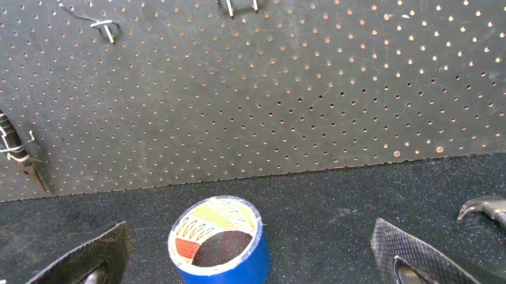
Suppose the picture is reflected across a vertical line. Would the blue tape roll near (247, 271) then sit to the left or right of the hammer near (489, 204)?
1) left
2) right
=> 2
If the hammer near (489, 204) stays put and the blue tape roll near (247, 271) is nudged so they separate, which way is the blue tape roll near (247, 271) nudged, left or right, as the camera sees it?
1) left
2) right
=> 1
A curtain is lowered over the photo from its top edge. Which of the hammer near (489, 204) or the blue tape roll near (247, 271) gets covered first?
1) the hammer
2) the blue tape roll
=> 1
